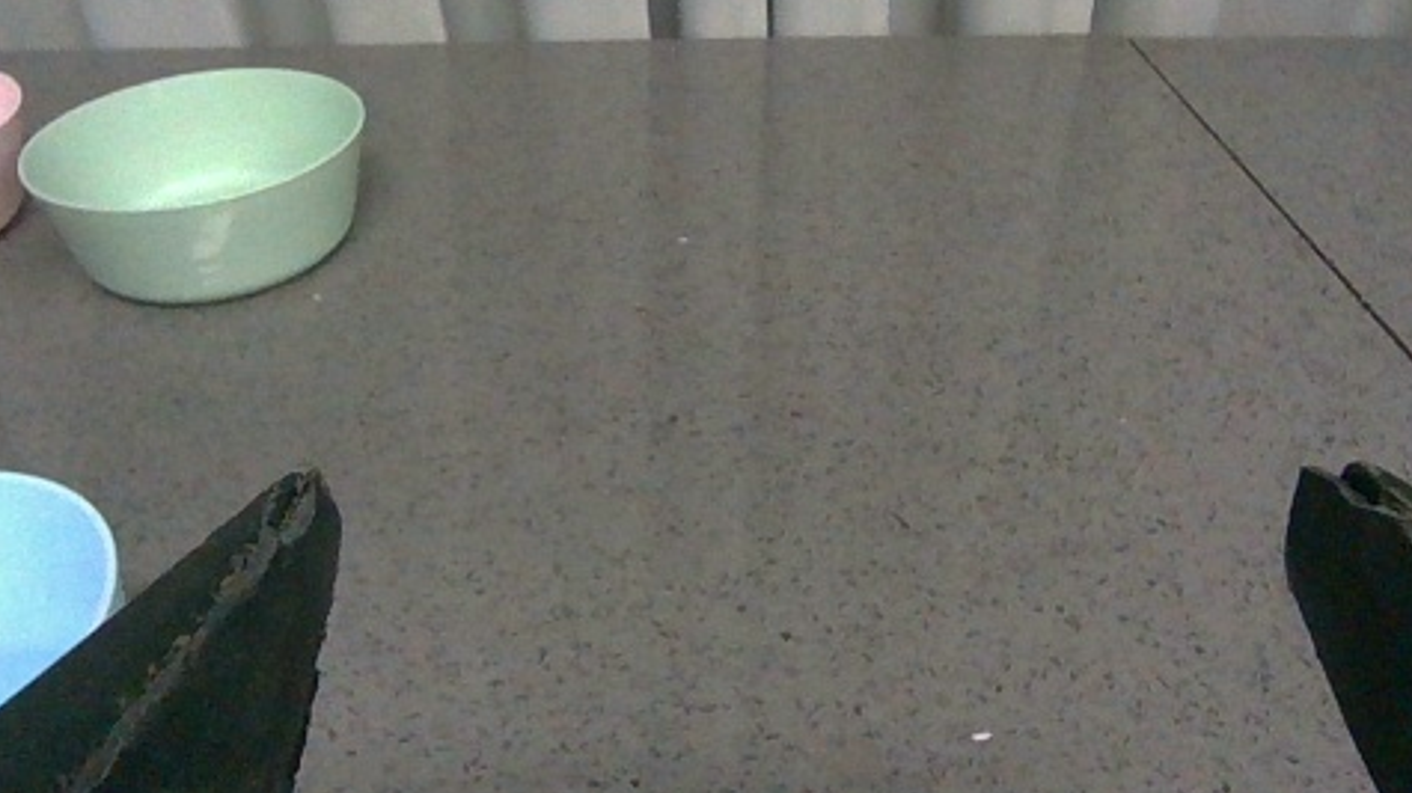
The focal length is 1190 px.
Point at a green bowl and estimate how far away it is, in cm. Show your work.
Pixel: (251, 209)
Opposite edges: (49, 212), (357, 161)
Span in pixels = √((357 - 49)² + (212 - 161)²) = 312 px
Real span ≈ 9.9 cm
Distance = focal length × real span / span in pixels = 1190 × 9.9 / 312 = 37.8 cm
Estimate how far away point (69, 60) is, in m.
0.617
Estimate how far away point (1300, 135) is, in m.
0.523
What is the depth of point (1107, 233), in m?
0.449
